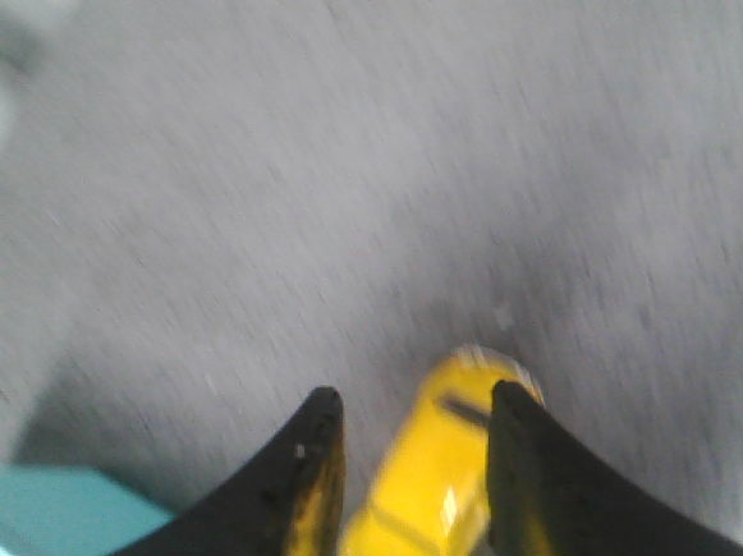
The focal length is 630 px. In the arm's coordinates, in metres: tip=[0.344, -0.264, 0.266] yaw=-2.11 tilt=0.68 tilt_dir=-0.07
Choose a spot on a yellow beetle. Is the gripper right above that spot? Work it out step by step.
Yellow beetle: at (407, 543)
Where the gripper would land: (522, 451)
Gap right in the picture ≈ -0.035 m
Gap up in the picture ≈ -0.031 m
Picture right, in the arm's axes = (cos(yaw), sin(yaw)) = (cos(-2.11), sin(-2.11)) = (-0.513, -0.858)
Picture up, in the arm's axes = (-sin(yaw), cos(yaw)) = (0.858, -0.513)
Move = gap right × picture right + gap up × picture up = -0.035 × (-0.513, -0.858) + (-0.031) × (0.858, -0.513) = (-0.009, 0.046) m
New position = tip + move = (0.344, -0.264) + (-0.009, 0.046) = (0.335, -0.218) m
Distance to move = √((-0.009)² + 0.046²) = 0.047 m
Lined up (within 0.02 m)? 0.047 ≥ 0.02, so no
